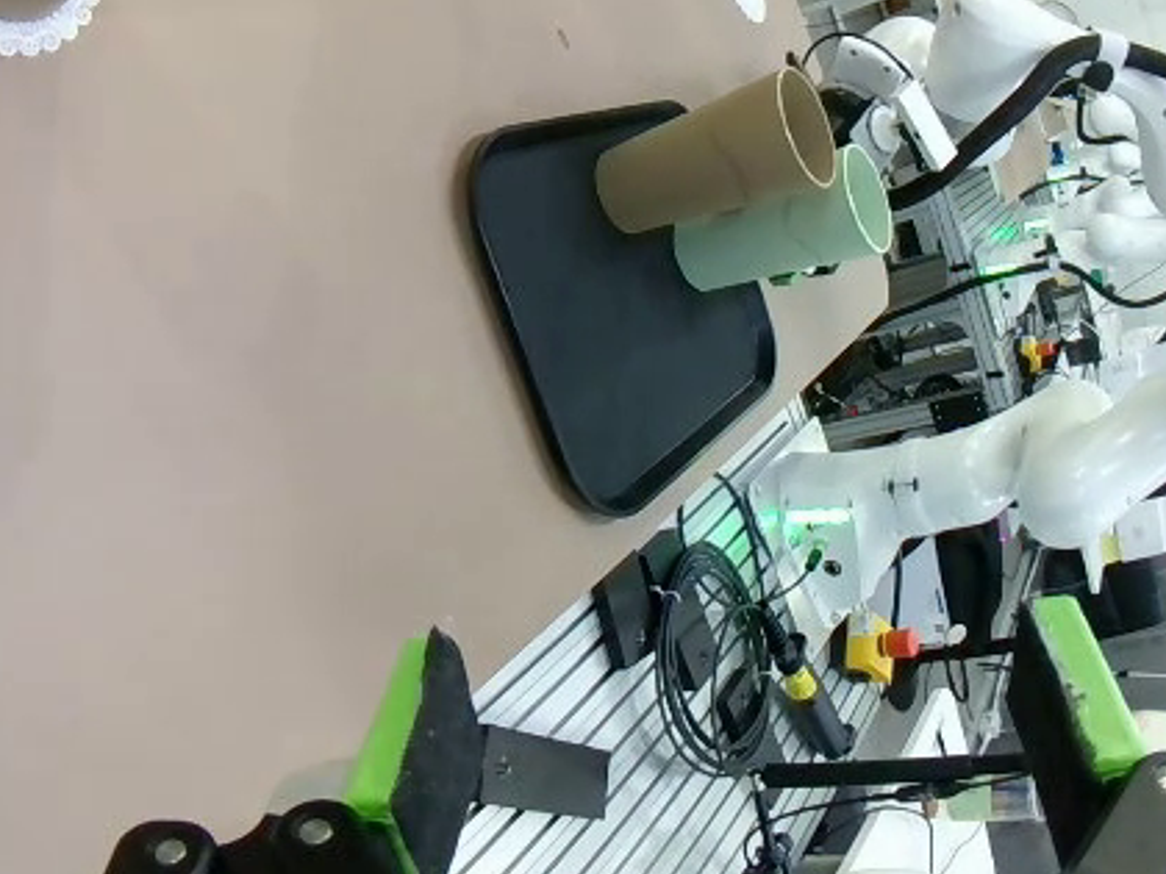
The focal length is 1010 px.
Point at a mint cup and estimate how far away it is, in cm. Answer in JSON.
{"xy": [781, 237], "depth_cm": 75.3}
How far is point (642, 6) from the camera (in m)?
0.86
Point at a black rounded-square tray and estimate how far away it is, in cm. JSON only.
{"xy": [639, 367], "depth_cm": 72.0}
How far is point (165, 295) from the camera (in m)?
0.41
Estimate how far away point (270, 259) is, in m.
0.47
